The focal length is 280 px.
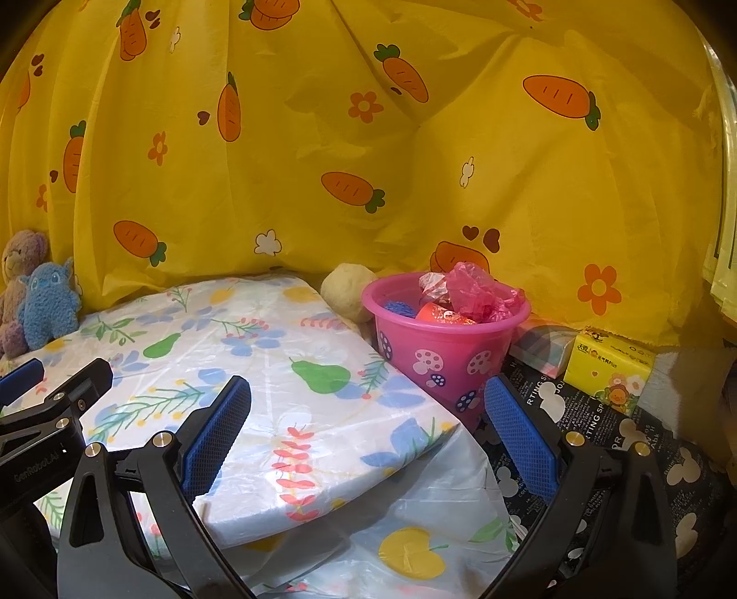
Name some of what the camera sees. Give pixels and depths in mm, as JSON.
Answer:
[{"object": "pink bucket", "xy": [441, 350], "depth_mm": 313}]

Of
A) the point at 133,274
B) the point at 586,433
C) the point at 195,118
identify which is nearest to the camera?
the point at 586,433

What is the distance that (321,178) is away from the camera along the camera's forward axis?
661 mm

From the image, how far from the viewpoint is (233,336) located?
0.43 metres

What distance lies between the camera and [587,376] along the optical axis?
0.33 m

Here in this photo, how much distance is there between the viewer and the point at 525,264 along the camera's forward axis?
489 millimetres

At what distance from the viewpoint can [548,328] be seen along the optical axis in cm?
40.8

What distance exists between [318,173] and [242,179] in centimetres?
21.0

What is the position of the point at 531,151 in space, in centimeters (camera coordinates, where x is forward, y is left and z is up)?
(39.6, -29.7, 27.0)

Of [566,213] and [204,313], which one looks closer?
[566,213]

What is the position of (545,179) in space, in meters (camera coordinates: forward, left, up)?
(0.395, -0.315, 0.217)

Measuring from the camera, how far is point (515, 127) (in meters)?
0.41

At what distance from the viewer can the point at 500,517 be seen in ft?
0.78

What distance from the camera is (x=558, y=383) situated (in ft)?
1.24

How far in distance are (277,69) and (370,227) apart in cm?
49.5

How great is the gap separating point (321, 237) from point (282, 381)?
17.44 inches

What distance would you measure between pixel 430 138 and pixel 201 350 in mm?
676

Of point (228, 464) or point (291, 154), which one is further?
point (291, 154)
